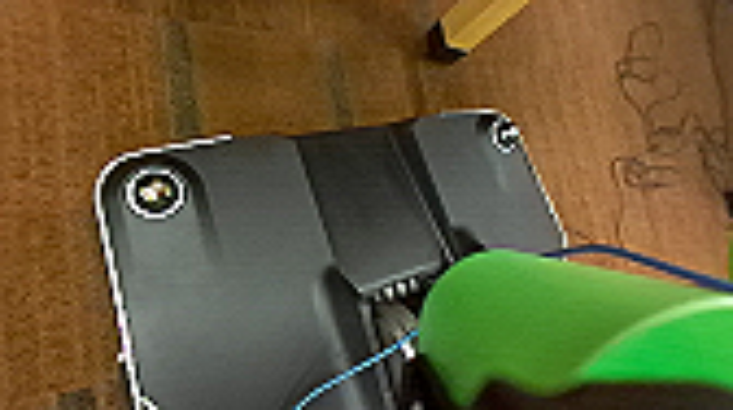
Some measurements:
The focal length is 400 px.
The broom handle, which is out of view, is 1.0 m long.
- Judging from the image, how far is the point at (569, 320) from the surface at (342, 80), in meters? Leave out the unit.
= 0.871
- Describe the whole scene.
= A dark grey or black panel with rounded corners fills much of the view, and a bright green rounded part comes in from the lower right. Behind them is a brown wood-look surface with a yellow, dark-tipped object near the top and thin dark strands on the right. A light blue wire and a dark blue one also cross the view.
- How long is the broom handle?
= The broom handle is 1.0 m long.
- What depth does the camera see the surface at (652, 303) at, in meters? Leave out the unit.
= 0.112
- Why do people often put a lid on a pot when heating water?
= A lid keeps heat in, so the water boils sooner.
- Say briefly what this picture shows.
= A dark plate-like object with round fittings at its corners sits over a brown wood-look surface, with a bright green rounded part in front of it.
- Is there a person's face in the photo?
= No, there isn't.
